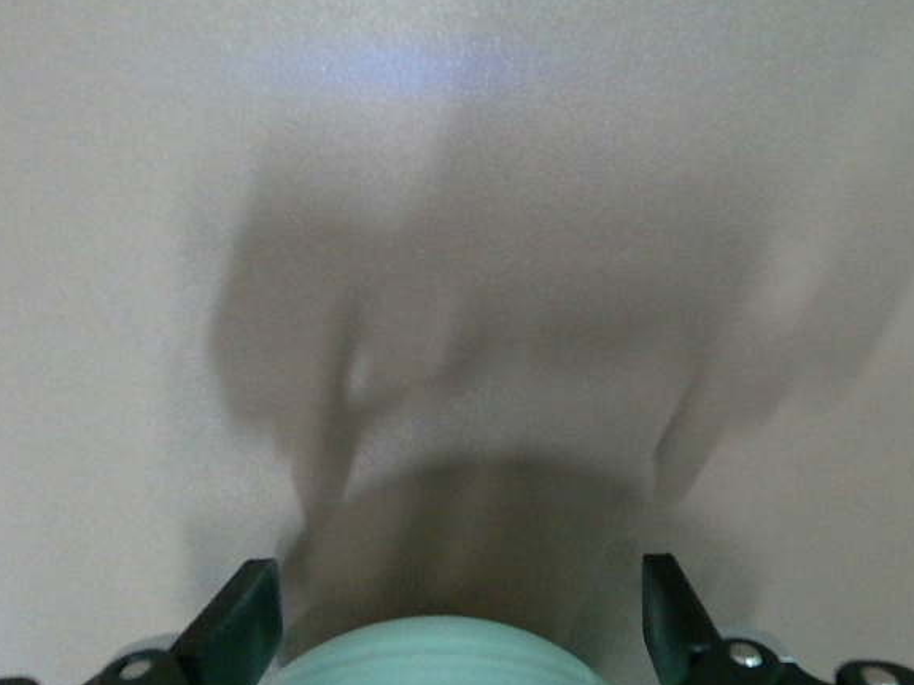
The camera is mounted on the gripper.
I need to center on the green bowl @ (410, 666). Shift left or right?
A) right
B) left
B) left

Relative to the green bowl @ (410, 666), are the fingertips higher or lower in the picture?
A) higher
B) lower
A) higher

